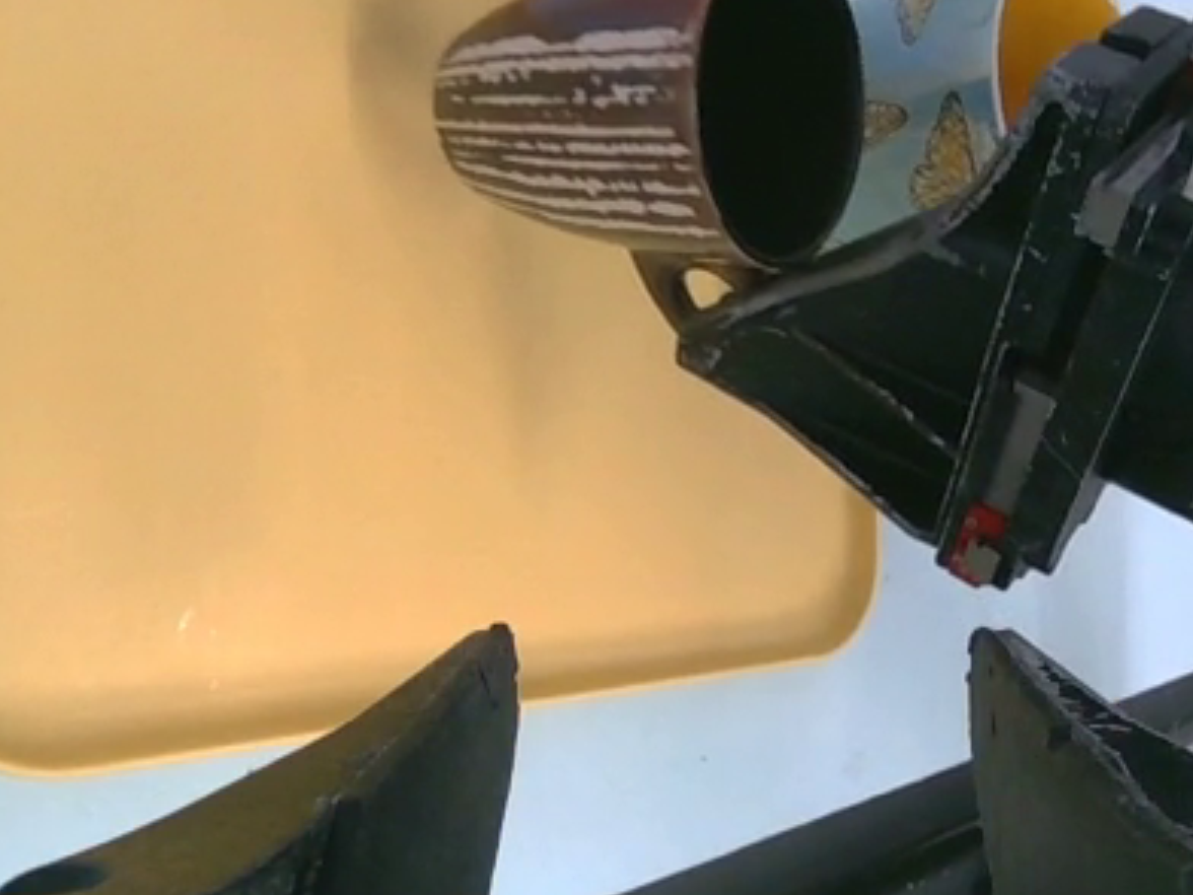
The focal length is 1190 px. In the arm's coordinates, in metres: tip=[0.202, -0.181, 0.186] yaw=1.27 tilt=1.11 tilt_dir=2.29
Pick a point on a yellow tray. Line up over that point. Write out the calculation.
Yellow tray: pixel (138, 382)
Where the gripper would land: (186, 589)
Error right in the picture ~ -0.010 m
Error up in the picture ~ 0.046 m
Picture right, in the arm's axes = (cos(yaw), sin(yaw)) = (cos(1.27), sin(1.27)) = (0.296, 0.955)
Picture up, in the arm's axes = (-sin(yaw), cos(yaw)) = (-0.955, 0.296)
Move = error right * picture right + error up * picture up = -0.010 * (0.296, 0.955) + 0.046 * (-0.955, 0.296) = (-0.047, 0.004) m
Target = tip + move = (0.202, -0.181) + (-0.047, 0.004) = (0.155, -0.177) m
Length of the move = sqrt((-0.047)**2 + 0.004**2) = 0.047 m
Already lined up (within 0.02 m)? 0.047 >= 0.02, so no
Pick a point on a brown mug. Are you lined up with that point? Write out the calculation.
Brown mug: pixel (637, 92)
Where the gripper would land: (186, 589)
Error right in the picture ~ 0.046 m
Error up in the picture ~ 0.098 m
Picture right, in the arm's axes = (cos(yaw), sin(yaw)) = (cos(1.27), sin(1.27)) = (0.296, 0.955)
Picture up, in the arm's axes = (-sin(yaw), cos(yaw)) = (-0.955, 0.296)
Move = error right * picture right + error up * picture up = 0.046 * (0.296, 0.955) + 0.098 * (-0.955, 0.296) = (-0.080, 0.073) m
Target = tip + move = (0.202, -0.181) + (-0.080, 0.073) = (0.122, -0.108) m
Length of the move = sqrt((-0.080)**2 + 0.073**2) = 0.108 m
Lined up (within 0.02 m)? 0.108 >= 0.02, so no
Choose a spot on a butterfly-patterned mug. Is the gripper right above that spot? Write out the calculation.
Butterfly-patterned mug: pixel (972, 28)
Where the gripper would land: (186, 589)
Error right in the picture ~ 0.160 m
Error up in the picture ~ 0.142 m
Picture right, in the arm's axes = (cos(yaw), sin(yaw)) = (cos(1.27), sin(1.27)) = (0.296, 0.955)
Picture up, in the arm's axes = (-sin(yaw), cos(yaw)) = (-0.955, 0.296)
Move = error right * picture right + error up * picture up = 0.160 * (0.296, 0.955) + 0.142 * (-0.955, 0.296) = (-0.088, 0.195) m
Target = tip + move = (0.202, -0.181) + (-0.088, 0.195) = (0.114, 0.014) m
Length of the move = sqrt((-0.088)**2 + 0.195**2) = 0.214 m
Lined up (within 0.02 m)? 0.214 >= 0.02, so no
